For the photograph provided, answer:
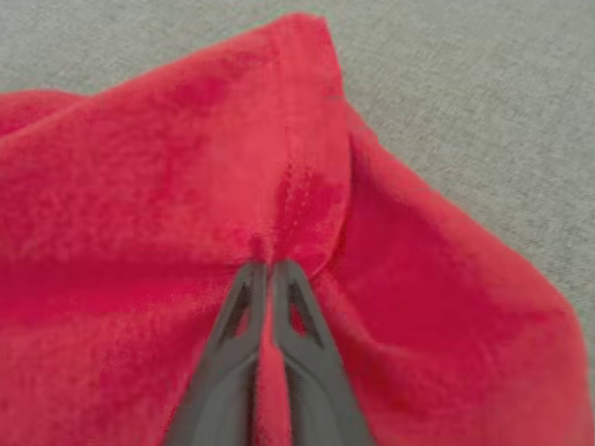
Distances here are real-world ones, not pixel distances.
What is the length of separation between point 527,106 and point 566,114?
11 millimetres

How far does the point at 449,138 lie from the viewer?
0.138m

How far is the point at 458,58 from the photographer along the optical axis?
0.155 m

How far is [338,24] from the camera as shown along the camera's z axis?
0.559ft

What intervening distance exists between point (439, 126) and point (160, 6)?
0.118m

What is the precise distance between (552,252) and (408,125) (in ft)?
0.174

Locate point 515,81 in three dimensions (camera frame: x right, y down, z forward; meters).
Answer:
(0.066, -0.042, 0.147)

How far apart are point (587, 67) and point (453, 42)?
0.041 metres

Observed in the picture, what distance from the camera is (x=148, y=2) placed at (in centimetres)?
18.9

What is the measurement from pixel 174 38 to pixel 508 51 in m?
0.114

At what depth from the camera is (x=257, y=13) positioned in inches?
7.01

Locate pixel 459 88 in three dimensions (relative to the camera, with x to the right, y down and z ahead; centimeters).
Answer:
(4.9, -4.1, 14.8)

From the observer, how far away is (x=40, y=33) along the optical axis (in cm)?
18.6

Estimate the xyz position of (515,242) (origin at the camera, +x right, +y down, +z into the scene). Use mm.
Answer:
(54, 5, 118)

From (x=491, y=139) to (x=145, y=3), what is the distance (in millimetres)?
140

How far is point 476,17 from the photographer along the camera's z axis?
0.166 meters

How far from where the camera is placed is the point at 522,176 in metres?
0.128

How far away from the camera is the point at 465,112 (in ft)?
0.467
